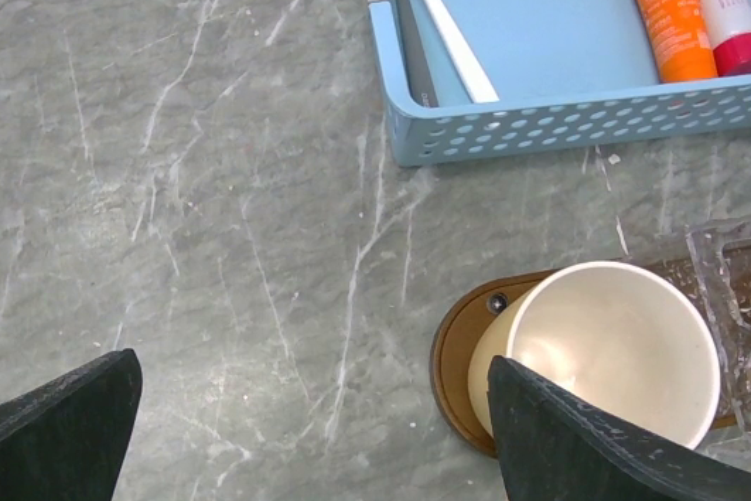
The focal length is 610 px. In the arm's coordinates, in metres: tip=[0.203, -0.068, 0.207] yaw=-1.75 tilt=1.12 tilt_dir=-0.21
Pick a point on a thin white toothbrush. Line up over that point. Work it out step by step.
Thin white toothbrush: at (473, 77)
Spot straight below the gripper: (301, 408)
Error right in the image ~ 0.100 m
Error up in the image ~ 0.200 m
Image right, in the arm's axes = (cos(yaw), sin(yaw)) = (cos(-1.75), sin(-1.75)) = (-0.178, -0.984)
Image up, in the arm's axes = (-sin(yaw), cos(yaw)) = (0.984, -0.178)
Move = error right * image right + error up * image up = 0.100 * (-0.178, -0.984) + 0.200 * (0.984, -0.178) = (0.179, -0.134) m
Goal = tip + move = (0.203, -0.068) + (0.179, -0.134) = (0.382, -0.202) m
Length of the move = sqrt(0.179**2 + (-0.134)**2) = 0.224 m
Lined up already (within 0.02 m)? 0.224 >= 0.02, so no
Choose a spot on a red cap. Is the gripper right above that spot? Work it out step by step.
Red cap: at (740, 55)
Spot straight below the gripper: (301, 408)
Error right in the image ~ 0.258 m
Error up in the image ~ 0.208 m
Image right, in the arm's axes = (cos(yaw), sin(yaw)) = (cos(-1.75), sin(-1.75)) = (-0.178, -0.984)
Image up, in the arm's axes = (-sin(yaw), cos(yaw)) = (0.984, -0.178)
Move = error right * image right + error up * image up = 0.258 * (-0.178, -0.984) + 0.208 * (0.984, -0.178) = (0.159, -0.291) m
Goal = tip + move = (0.203, -0.068) + (0.159, -0.291) = (0.362, -0.359) m
Length of the move = sqrt(0.159**2 + (-0.291)**2) = 0.332 m
Lined up (within 0.02 m)? 0.332 >= 0.02, so no
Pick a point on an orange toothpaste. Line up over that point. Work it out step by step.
Orange toothpaste: at (685, 60)
Spot straight below the gripper: (301, 408)
Error right in the image ~ 0.225 m
Error up in the image ~ 0.206 m
Image right, in the arm's axes = (cos(yaw), sin(yaw)) = (cos(-1.75), sin(-1.75)) = (-0.178, -0.984)
Image up, in the arm's axes = (-sin(yaw), cos(yaw)) = (0.984, -0.178)
Move = error right * image right + error up * image up = 0.225 * (-0.178, -0.984) + 0.206 * (0.984, -0.178) = (0.163, -0.258) m
Goal = tip + move = (0.203, -0.068) + (0.163, -0.258) = (0.366, -0.326) m
Length of the move = sqrt(0.163**2 + (-0.258)**2) = 0.305 m
Lined up already (within 0.02 m)? 0.305 >= 0.02, so no
